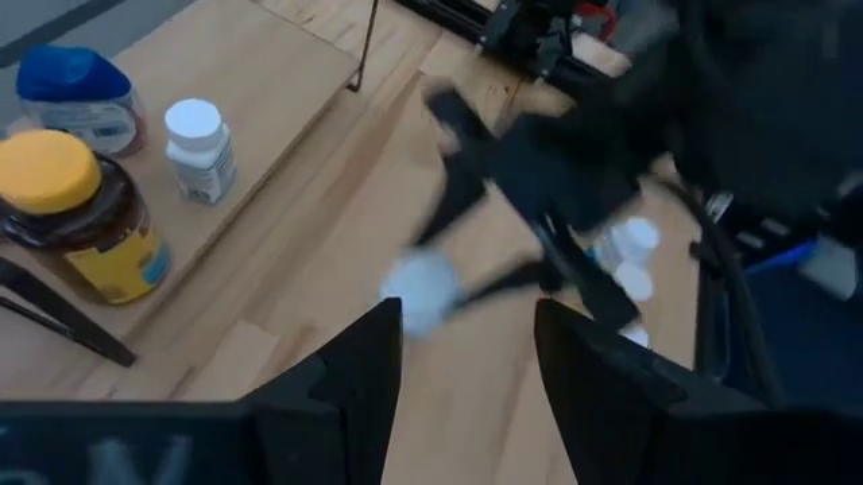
Input: If the box drawn around the small white bottle at column 198, row 150 is expanded until it covers the yellow cap at column 49, row 167 too, which vertical edge of the box stays where it was, the right or left one?
Output: Right
Input: Mirror the photo across its vertical centre line. From the yellow cap at column 49, row 167, which way is the small white bottle at column 198, row 150 now, right or left?
Output: Left
Input: If this photo were flipped top to bottom, which half would the yellow-capped bottle at column 76, row 220 appear in, left or right?
Output: Left
